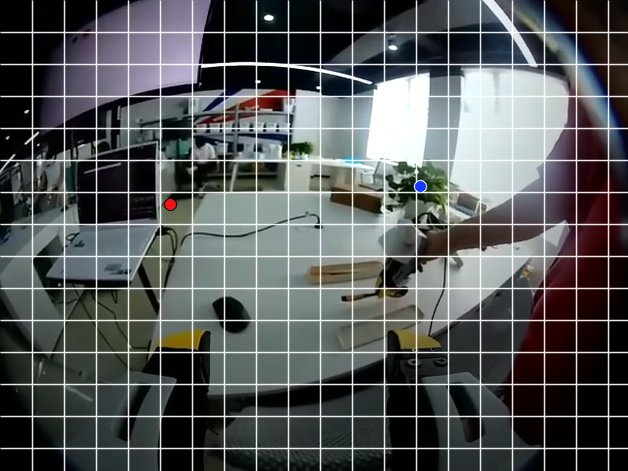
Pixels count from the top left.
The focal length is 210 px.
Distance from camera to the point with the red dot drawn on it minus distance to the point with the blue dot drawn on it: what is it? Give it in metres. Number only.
2.34

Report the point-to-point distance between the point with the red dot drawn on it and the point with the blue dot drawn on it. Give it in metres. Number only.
4.05

